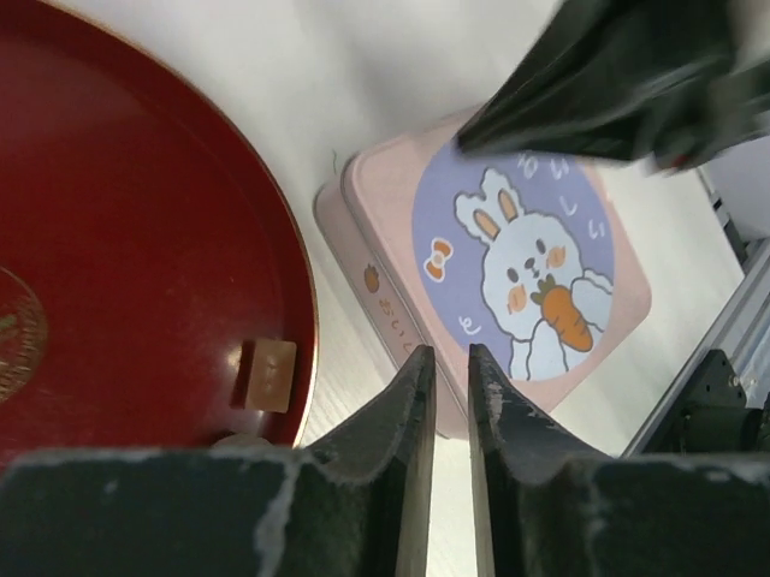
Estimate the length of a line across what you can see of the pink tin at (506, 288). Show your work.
Actual size: about 17.7 cm
Opposite edges: (423, 132), (564, 396)
Size in the image = sqrt((564 - 423)^2 + (396 - 132)^2) = 299 px
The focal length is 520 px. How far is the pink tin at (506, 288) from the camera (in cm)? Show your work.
Depth = focal length * actual size / size in the image = 520 * 17.7 / 299 = 30.8 cm
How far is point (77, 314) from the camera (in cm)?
23.5
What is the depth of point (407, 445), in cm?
8.0
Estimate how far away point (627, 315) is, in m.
0.361
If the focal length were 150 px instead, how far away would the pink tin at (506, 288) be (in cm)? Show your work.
Depth = focal length * actual size / size in the image = 150 * 17.7 / 299 = 8.9 cm
